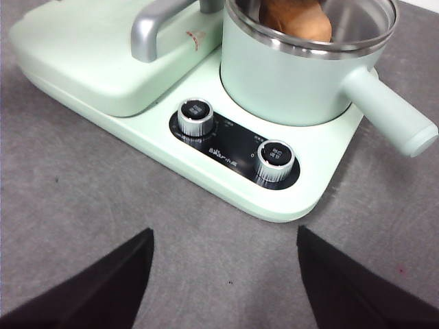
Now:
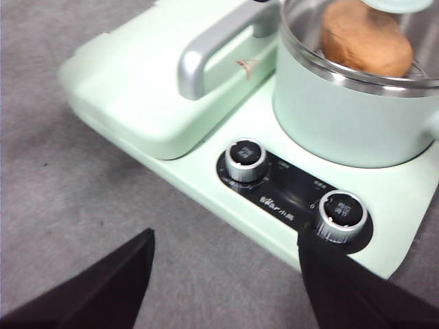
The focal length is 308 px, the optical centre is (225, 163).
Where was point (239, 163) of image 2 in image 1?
[190, 118]
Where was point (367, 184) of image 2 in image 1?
[296, 138]
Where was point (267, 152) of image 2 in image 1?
[214, 112]
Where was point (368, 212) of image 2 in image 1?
[295, 156]
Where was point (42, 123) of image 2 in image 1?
out of view
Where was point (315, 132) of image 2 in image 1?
[255, 94]
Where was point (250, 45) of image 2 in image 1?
[197, 19]
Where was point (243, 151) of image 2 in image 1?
[193, 108]
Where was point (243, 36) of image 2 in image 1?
[191, 10]
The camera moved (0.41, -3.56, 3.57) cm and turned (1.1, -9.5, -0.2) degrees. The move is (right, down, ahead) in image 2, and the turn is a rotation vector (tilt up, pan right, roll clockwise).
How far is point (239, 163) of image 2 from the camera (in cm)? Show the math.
Match in image 1: (190, 118)
Lens distortion: small
Without the rotation = (190, 118) rotated by (-1.1, 9.5, 0.2) degrees = (241, 124)
Parallax in y = 124 − 163 = -39 px
Pixels from centre = 124 − 163 = -39 px
Depth = (focal length × move down − pixels from centre × move ahead) / parallax = (308 × (-3.56) − (-39) × 3.57) / (-39) = (-1096.48 − (-139.23)) / (-39) = -957.25 / (-39) = 24.5 cm
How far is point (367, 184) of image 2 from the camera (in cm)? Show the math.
Match in image 1: (296, 138)
Lens distortion: small
Without the rotation = (296, 138) rotated by (-1.1, 9.5, 0.2) degrees = (352, 143)
Parallax in y = 143 − 184 = -41 px
Pixels from centre = 143 − 163 = -20 px
Depth = (focal length × move down − pixels from centre × move ahead) / parallax = (308 × (-3.56) − (-20) × 3.57) / (-41) = (-1096.48 − (-71.4)) / (-41) = -1025.08 / (-41) = 25.0 cm
